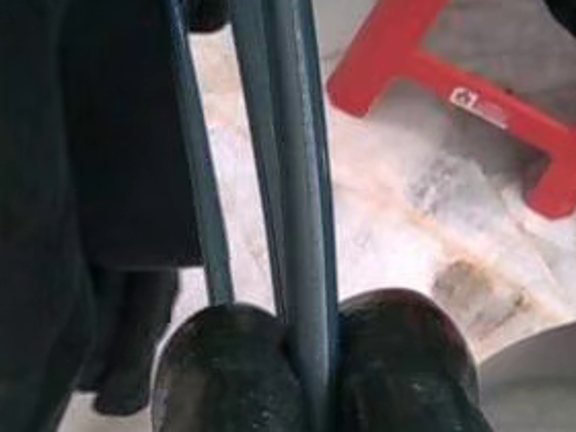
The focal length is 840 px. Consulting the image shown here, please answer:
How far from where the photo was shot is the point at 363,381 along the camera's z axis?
74mm

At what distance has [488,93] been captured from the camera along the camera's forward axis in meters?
0.922

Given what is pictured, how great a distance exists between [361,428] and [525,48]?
3.678 ft

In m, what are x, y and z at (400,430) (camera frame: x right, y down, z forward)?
(0.009, 0.017, 0.067)

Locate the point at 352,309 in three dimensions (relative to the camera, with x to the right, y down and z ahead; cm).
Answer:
(0.7, 1.0, 8.6)

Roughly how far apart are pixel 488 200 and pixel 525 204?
4.5 centimetres

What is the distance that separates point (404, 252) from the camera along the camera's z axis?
37.92 inches

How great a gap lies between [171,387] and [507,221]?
965 millimetres

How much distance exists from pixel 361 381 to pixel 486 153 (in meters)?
1.006

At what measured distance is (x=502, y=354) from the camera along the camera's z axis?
1.468 feet

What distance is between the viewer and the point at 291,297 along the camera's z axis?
83mm

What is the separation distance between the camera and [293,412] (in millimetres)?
71

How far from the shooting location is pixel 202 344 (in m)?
0.080

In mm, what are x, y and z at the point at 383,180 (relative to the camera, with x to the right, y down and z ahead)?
(113, -41, 1003)

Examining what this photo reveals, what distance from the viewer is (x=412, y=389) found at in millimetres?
71

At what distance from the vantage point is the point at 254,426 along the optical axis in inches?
2.65
